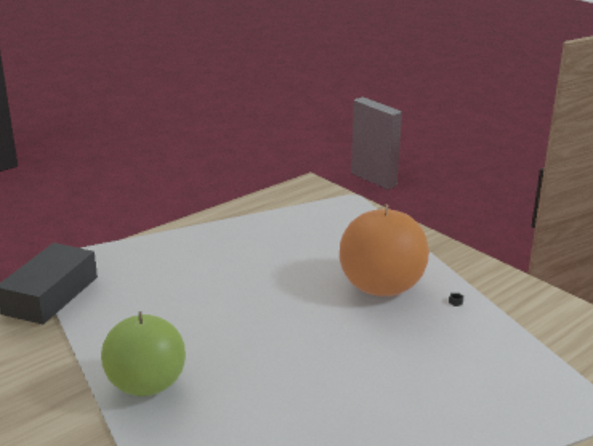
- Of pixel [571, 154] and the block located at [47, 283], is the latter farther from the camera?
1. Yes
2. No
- 2. No
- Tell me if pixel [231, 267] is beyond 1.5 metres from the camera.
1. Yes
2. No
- 2. No
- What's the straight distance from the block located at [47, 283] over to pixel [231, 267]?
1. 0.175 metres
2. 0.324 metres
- 1. 0.175 metres
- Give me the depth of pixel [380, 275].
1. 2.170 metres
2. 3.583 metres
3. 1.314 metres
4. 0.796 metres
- 4. 0.796 metres
